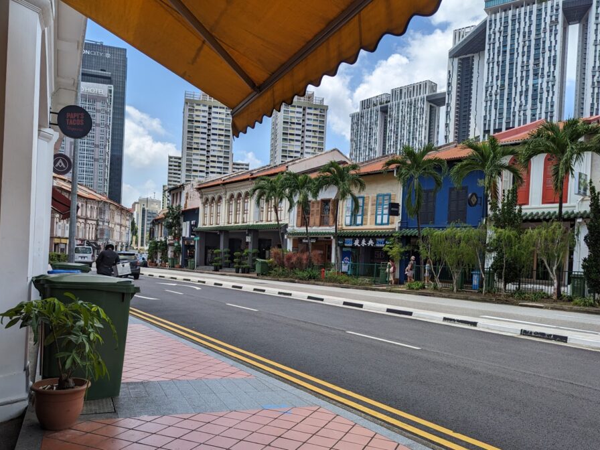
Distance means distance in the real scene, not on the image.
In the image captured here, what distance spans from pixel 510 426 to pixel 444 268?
74.4 feet

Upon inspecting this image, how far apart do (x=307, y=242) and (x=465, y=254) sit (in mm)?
16452

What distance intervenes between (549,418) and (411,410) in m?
1.43

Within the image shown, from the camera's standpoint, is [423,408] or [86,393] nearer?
[86,393]

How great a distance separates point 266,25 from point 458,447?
3874 millimetres

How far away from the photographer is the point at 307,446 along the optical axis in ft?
12.7

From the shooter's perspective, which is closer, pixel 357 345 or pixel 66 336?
pixel 66 336

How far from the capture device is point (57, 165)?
12520 millimetres

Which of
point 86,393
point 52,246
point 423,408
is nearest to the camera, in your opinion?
point 86,393

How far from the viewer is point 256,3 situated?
3537 millimetres

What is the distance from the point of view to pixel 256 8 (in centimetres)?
360

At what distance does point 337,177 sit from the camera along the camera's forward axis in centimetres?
2848

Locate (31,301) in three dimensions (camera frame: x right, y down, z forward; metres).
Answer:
(-2.13, 0.61, 3.84)

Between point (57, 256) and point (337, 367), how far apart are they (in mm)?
26380

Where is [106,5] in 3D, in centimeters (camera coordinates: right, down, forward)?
(-161, -182, 404)

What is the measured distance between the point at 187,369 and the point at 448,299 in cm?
1628

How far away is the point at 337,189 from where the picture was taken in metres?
33.3

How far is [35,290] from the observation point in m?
8.99

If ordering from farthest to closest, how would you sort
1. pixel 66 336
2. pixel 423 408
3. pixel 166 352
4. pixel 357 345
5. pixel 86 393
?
pixel 357 345
pixel 166 352
pixel 423 408
pixel 86 393
pixel 66 336

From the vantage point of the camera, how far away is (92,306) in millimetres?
4045

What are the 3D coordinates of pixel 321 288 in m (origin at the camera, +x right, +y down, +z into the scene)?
(1.08, 3.25, 25.14)

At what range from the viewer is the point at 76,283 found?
14.8ft
